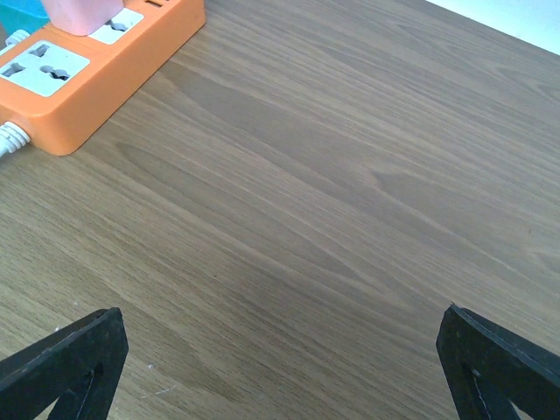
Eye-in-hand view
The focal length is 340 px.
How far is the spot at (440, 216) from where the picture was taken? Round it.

21cm.

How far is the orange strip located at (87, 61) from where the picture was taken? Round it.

19cm.

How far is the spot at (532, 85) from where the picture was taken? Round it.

29cm.

